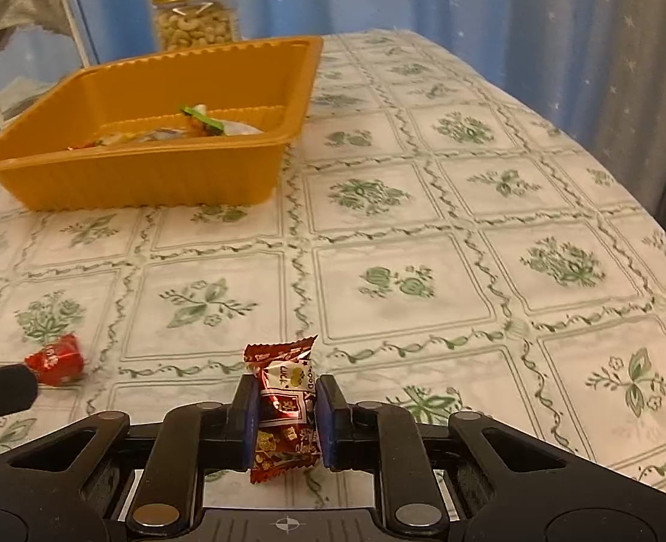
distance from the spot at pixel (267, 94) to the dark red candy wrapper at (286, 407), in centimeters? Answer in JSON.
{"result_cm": 35}
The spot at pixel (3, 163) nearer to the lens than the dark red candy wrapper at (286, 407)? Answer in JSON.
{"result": false}
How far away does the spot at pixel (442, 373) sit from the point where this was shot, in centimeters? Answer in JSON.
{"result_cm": 19}
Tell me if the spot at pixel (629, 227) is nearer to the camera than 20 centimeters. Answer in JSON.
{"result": false}
